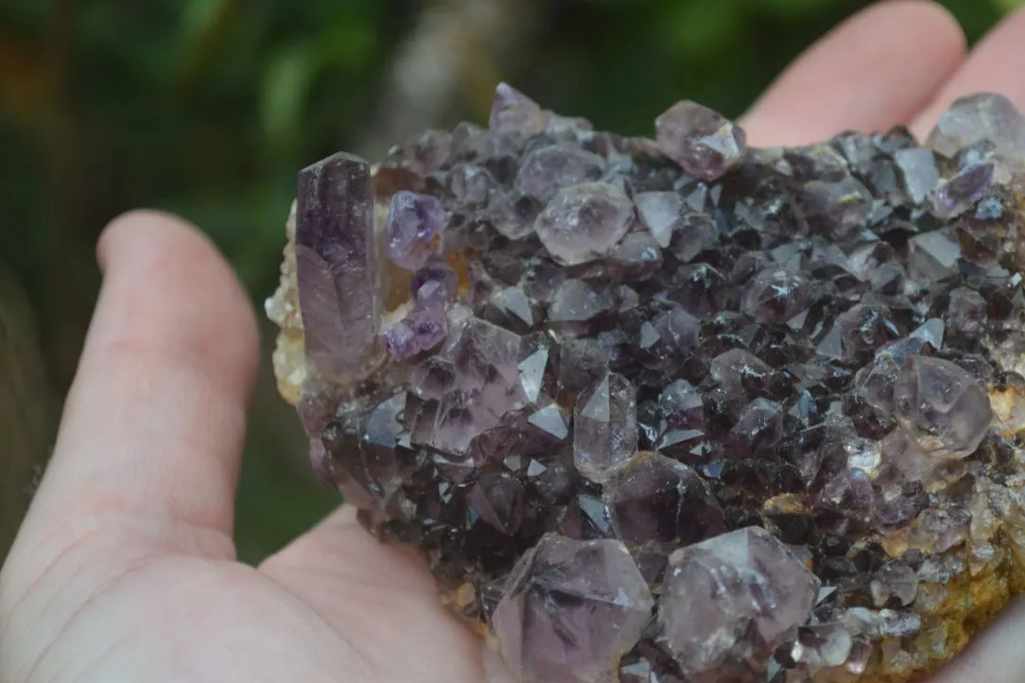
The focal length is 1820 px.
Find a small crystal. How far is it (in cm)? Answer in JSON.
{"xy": [338, 266], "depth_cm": 25.1}
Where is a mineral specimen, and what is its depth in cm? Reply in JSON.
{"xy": [701, 396], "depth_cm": 24.2}
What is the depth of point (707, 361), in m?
0.25
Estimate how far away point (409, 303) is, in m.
0.26
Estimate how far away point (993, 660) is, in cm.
24.3
